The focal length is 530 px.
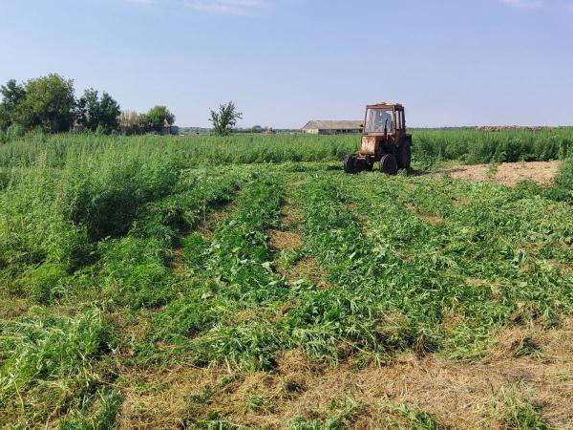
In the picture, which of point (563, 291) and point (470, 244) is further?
point (470, 244)

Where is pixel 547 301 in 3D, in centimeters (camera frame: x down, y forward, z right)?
(94, 581, 283)

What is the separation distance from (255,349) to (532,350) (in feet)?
8.36

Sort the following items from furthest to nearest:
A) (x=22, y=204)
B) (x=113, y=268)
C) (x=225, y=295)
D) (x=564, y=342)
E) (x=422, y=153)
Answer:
(x=422, y=153) > (x=22, y=204) > (x=113, y=268) > (x=225, y=295) > (x=564, y=342)

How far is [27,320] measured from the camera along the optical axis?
5.50 metres

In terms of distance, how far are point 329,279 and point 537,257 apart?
3150 mm

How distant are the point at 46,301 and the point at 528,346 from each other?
211 inches

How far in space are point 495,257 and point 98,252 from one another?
18.8 ft

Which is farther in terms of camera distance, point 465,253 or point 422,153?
point 422,153

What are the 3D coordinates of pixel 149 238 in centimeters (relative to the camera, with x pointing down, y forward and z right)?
(37, 833, -216)

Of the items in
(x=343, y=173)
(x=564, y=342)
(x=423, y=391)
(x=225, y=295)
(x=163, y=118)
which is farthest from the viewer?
(x=163, y=118)

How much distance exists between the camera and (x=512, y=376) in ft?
14.7

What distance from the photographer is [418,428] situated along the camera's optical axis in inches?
146

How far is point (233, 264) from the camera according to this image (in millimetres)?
7136

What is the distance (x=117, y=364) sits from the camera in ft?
15.1

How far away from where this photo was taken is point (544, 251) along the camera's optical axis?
774 cm

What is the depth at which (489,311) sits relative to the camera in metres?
5.63

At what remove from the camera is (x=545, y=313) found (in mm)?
5503

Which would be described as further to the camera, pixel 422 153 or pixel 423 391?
pixel 422 153

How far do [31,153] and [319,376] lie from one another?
713 inches

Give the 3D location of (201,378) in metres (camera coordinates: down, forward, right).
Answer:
(1.38, 4.45, -0.72)

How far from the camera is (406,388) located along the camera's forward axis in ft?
14.0

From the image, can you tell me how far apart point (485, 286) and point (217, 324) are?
3.18 metres
